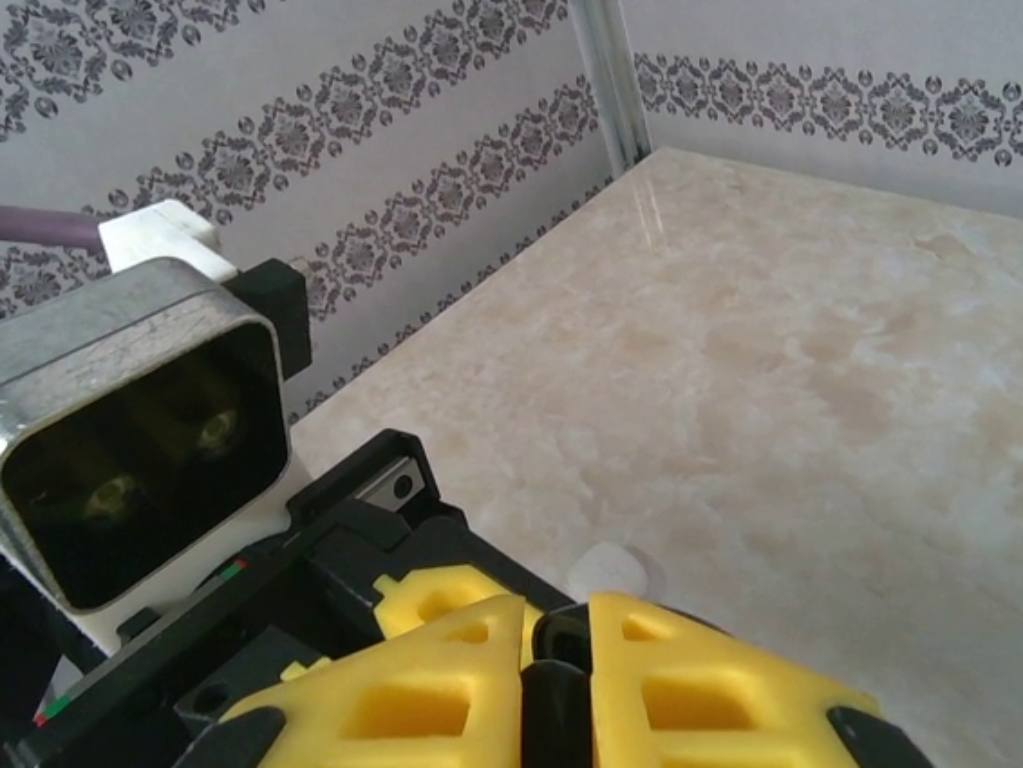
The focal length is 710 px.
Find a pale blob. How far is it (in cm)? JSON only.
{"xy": [608, 562], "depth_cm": 43.8}
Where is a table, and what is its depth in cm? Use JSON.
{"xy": [844, 338], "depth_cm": 53.7}
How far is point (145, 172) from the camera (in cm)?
57.8
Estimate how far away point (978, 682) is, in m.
0.35
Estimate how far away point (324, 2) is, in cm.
61.9
